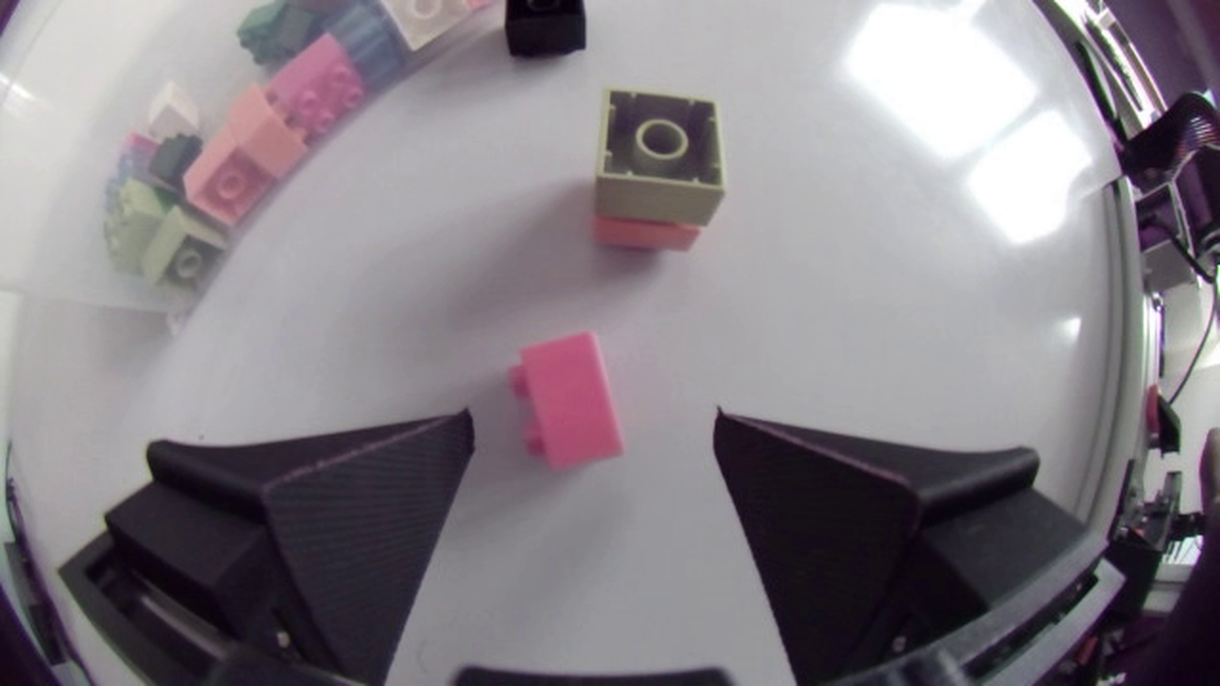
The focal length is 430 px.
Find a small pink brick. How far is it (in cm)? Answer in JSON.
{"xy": [570, 397], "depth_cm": 10.3}
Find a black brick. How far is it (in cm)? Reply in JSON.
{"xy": [548, 23], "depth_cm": 14.0}
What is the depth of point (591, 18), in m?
0.165
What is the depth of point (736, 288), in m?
0.141
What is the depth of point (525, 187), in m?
0.147
